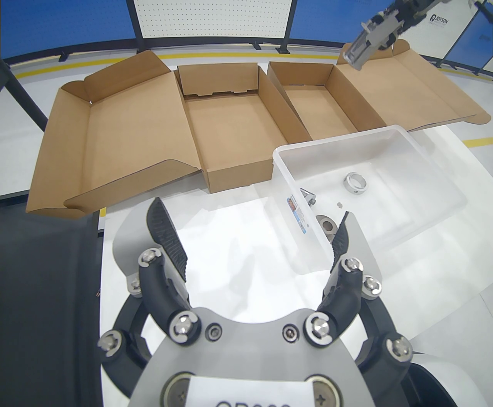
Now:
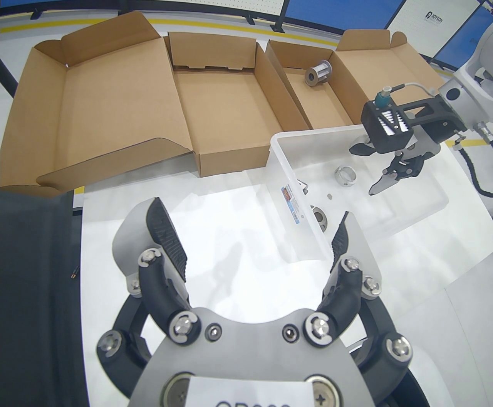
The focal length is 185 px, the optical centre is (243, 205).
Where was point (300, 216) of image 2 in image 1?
[306, 225]
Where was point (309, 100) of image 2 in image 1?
[313, 113]
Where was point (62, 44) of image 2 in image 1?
[85, 84]
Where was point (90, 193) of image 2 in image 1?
[111, 214]
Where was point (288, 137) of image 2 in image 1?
[289, 149]
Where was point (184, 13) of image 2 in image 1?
[194, 47]
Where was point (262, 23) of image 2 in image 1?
[268, 47]
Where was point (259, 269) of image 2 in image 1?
[270, 281]
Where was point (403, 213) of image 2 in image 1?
[422, 218]
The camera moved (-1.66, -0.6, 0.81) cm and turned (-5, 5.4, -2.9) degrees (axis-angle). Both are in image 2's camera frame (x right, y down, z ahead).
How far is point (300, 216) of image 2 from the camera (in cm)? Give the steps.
In image 1: (306, 225)
Lens distortion: small
With the camera's turn undone = (306, 225) rotated by (5, -5.4, 2.9) degrees = (286, 211)
Parallax in x = 286 - 300 = -14 px
Pixels from centre = 286 - 243 = 43 px
Depth = (focal length * move right - pixels from centre * move ahead) / parallax = (185 * (-1.66) - 43 * 0.81) / (-14) = (-307.1 - 34.83) / (-14) = -341.93 / (-14) = 24.4 cm
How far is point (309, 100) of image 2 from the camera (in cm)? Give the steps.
In image 1: (313, 113)
Lens distortion: small
With the camera's turn undone = (313, 113) rotated by (5, -5.4, 2.9) degrees = (301, 99)
Parallax in x = 301 - 309 = -8 px, too small to triangulate
Depth by eye: about 48.0 cm
